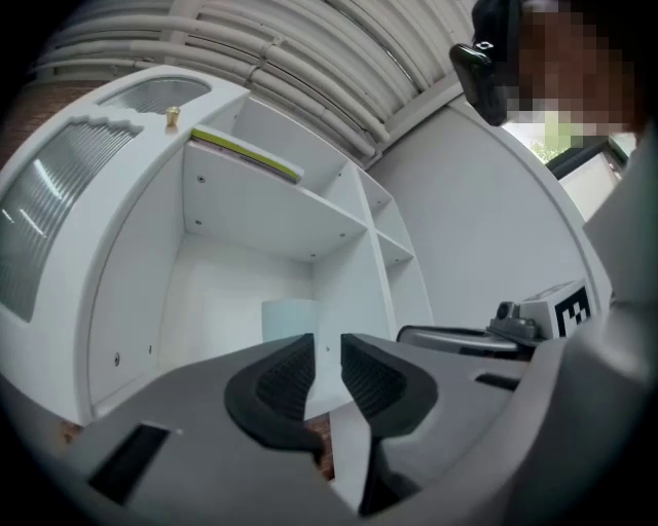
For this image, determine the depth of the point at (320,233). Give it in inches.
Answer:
about 14.4 inches
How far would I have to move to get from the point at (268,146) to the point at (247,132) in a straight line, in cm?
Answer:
about 8.2 centimetres
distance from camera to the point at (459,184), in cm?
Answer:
about 70.3 centimetres
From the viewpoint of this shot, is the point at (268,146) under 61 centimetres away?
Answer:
yep
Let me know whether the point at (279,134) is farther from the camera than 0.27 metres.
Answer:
yep
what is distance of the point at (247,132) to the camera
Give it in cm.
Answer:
about 35.6 centimetres
